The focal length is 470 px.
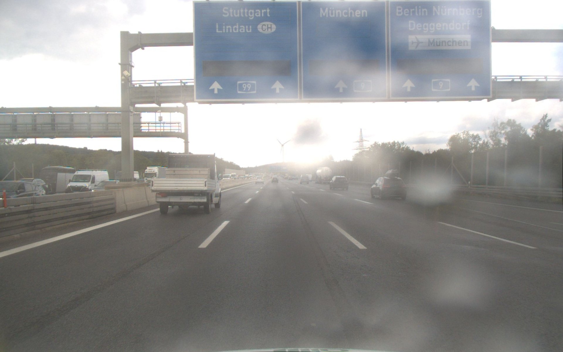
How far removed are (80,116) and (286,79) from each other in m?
30.0

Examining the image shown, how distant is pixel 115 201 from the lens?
61.3ft

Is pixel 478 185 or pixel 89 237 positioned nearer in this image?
pixel 89 237

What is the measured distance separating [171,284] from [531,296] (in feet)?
16.2

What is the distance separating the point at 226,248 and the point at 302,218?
7791 mm

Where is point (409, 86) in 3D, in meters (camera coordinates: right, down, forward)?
(7.10, -4.74, 27.21)

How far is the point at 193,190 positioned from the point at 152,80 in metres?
12.4

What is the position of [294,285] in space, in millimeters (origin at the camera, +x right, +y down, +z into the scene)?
(124, 1526, 6765)

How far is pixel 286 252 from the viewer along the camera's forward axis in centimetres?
979

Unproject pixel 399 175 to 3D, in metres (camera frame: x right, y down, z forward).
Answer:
(7.90, 0.16, 33.10)

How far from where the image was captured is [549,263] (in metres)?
8.56

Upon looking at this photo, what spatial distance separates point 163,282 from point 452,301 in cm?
399

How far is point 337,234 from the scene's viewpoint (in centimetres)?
1275

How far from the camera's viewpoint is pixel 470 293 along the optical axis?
20.9 feet

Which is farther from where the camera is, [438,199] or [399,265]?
[438,199]

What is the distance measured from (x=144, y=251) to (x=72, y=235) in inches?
150

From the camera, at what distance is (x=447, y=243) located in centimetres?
1111

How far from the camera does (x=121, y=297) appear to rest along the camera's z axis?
19.9 ft

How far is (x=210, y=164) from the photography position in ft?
61.6

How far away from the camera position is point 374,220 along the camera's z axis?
55.7 ft

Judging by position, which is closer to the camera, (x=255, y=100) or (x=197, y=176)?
(x=197, y=176)

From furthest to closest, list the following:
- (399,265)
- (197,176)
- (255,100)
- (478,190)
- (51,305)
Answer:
(478,190) > (255,100) > (197,176) > (399,265) > (51,305)

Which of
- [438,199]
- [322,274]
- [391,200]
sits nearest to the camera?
[322,274]
